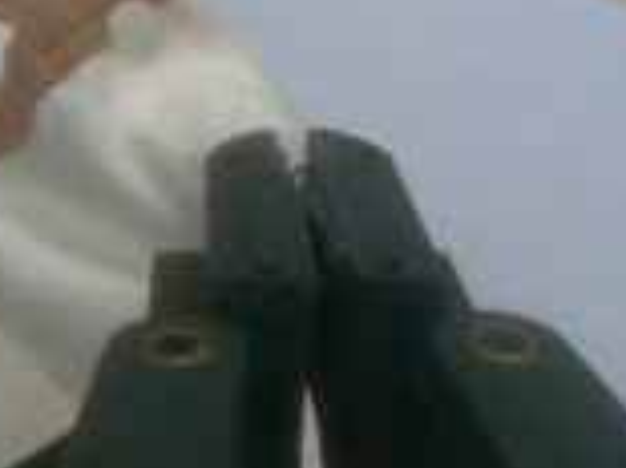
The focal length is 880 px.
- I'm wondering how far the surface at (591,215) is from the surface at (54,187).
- Around 23.6 centimetres.
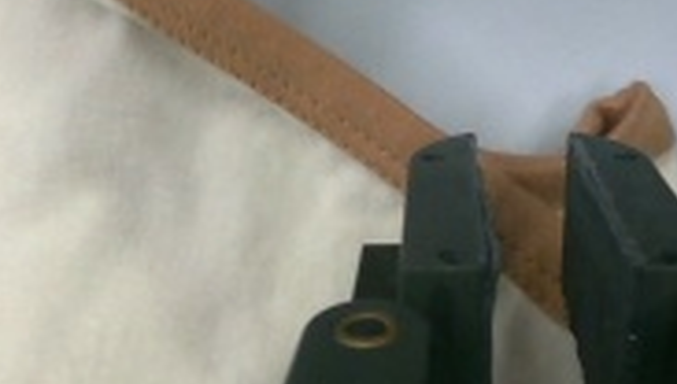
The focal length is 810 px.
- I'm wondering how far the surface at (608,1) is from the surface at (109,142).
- Around 9.3 centimetres.
